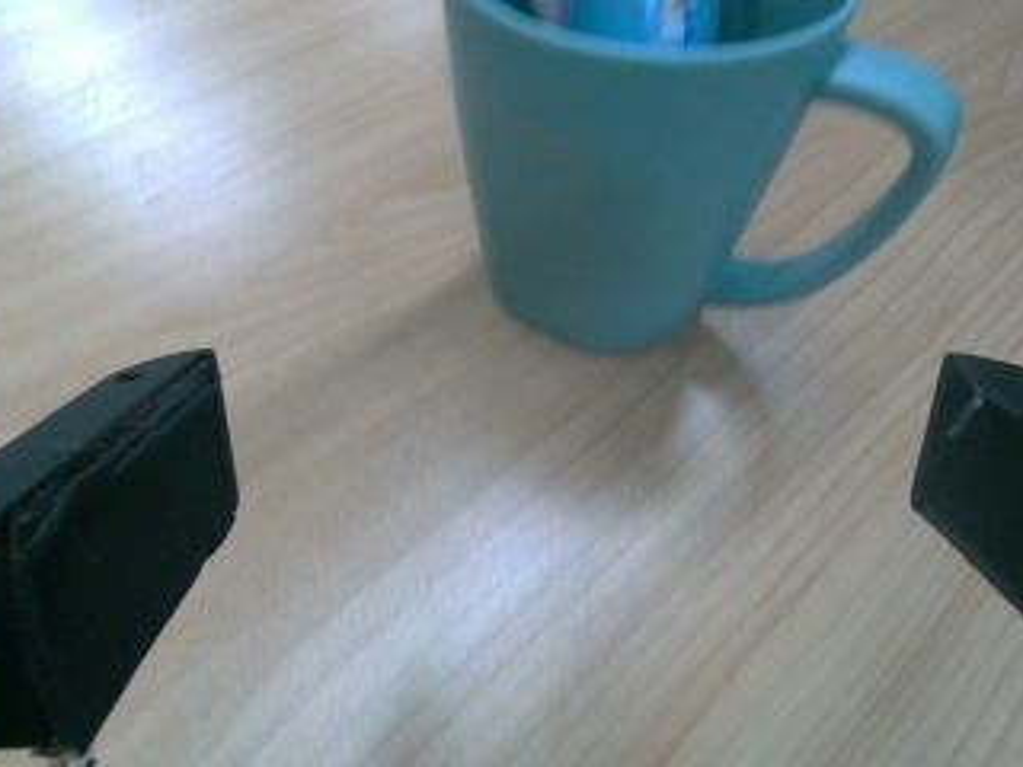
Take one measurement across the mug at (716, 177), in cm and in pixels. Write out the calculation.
Real span ≈ 10.3 cm
Edge pixels: (471, 177), (938, 177)
Span in pixels = 938 − 471 = 467 px
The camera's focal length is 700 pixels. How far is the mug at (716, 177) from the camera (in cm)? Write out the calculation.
Depth = focal length × real span / span in pixels = 700 × 10.3 / 467 = 15.4 cm
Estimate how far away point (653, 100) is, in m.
0.13
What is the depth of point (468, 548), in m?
0.17
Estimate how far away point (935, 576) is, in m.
0.17
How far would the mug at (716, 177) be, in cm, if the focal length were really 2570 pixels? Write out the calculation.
Depth = focal length × real span / span in pixels = 2570 × 10.3 / 467 = 56.7 cm
